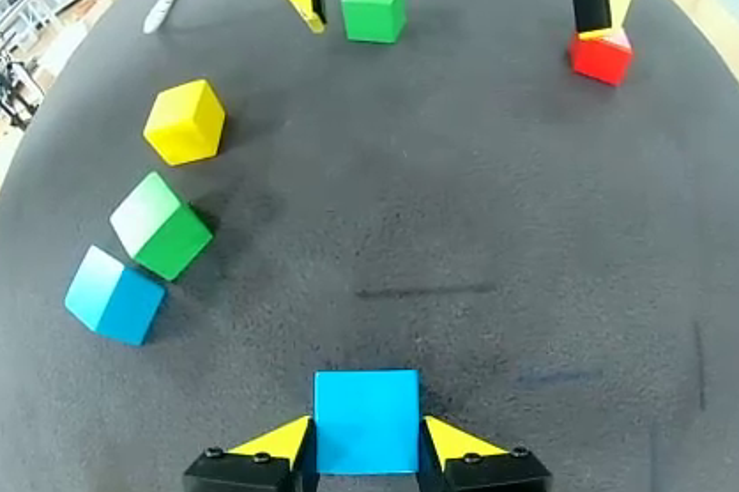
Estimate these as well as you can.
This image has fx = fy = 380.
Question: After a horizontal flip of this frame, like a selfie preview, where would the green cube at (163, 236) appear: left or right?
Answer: right

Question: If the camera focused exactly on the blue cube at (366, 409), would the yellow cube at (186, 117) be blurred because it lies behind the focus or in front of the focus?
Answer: behind the focus

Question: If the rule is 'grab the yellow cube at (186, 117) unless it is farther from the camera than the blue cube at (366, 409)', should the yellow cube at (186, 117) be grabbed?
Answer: no

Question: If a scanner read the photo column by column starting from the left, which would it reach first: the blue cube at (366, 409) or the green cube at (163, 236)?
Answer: the green cube

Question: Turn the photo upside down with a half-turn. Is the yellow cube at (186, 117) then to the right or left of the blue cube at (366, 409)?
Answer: right

